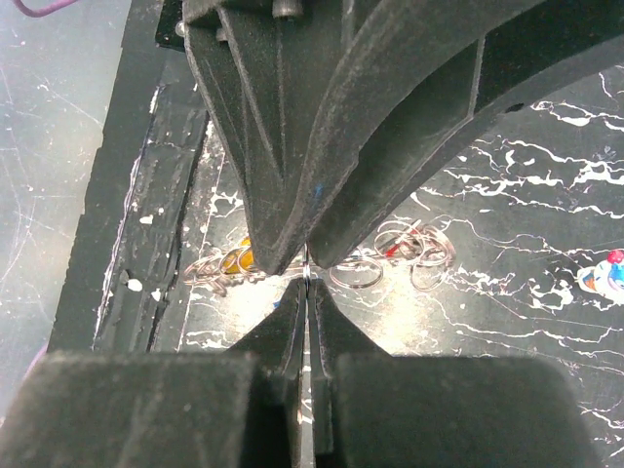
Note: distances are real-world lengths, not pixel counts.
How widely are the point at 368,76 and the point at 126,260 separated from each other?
442 mm

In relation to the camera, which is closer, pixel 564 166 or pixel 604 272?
pixel 604 272

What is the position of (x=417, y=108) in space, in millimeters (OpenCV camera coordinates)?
(27, -33, 98)

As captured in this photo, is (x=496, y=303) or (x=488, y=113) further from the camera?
(x=496, y=303)

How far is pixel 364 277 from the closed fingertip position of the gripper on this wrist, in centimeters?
26.6

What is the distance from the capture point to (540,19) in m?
0.077

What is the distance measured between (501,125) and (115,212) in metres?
0.440

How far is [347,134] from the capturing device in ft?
0.259

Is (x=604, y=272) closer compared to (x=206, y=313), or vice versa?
(x=604, y=272)

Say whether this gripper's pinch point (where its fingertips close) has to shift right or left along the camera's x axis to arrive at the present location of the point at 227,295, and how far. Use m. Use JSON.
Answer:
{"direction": "left", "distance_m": 0.092}

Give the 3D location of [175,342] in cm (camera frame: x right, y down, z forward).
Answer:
(-15.4, 11.8, 43.0)

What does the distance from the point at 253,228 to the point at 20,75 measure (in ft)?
1.712

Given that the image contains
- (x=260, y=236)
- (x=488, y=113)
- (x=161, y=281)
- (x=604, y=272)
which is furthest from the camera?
(x=161, y=281)

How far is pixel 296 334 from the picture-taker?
3.61 inches

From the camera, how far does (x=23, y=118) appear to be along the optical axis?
1.520 ft

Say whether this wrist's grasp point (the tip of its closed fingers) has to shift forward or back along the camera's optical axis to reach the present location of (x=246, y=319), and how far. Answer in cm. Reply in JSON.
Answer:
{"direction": "forward", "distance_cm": 27.1}

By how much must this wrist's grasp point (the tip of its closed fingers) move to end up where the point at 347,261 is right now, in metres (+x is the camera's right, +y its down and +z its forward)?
(0.039, 0.006, 0.262)

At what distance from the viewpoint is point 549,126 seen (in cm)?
39.7

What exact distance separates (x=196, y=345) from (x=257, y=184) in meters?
0.355

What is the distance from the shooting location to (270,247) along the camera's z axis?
0.119 m

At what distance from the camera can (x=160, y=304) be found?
0.437 metres

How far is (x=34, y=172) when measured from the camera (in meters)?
0.458

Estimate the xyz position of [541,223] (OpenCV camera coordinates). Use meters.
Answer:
(0.237, -0.015, 0.393)

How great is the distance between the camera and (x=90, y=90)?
1.495 feet

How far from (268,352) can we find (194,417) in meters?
0.050

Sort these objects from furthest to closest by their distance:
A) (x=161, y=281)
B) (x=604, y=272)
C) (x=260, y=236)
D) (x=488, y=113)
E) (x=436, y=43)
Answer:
(x=161, y=281) > (x=604, y=272) > (x=260, y=236) > (x=488, y=113) > (x=436, y=43)

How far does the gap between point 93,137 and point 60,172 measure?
0.057 metres
